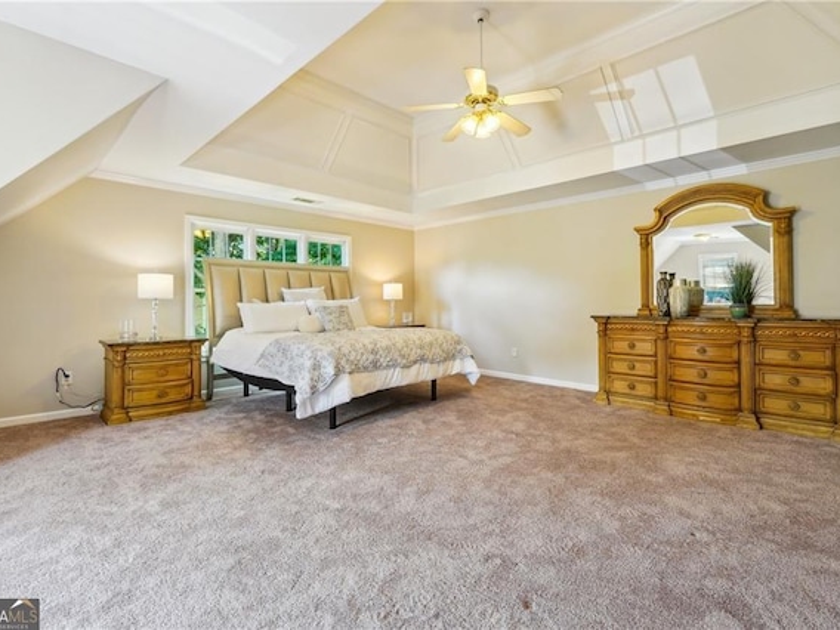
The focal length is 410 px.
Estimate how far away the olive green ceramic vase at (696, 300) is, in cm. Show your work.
Endpoints: (696, 280), (696, 316)
Real size ≈ 37.5 cm
Size in the image = 316 - 280 = 36 px
Distance = focal length · real size / size in the image = 410 · 37.5 / 36 = 427.1 cm
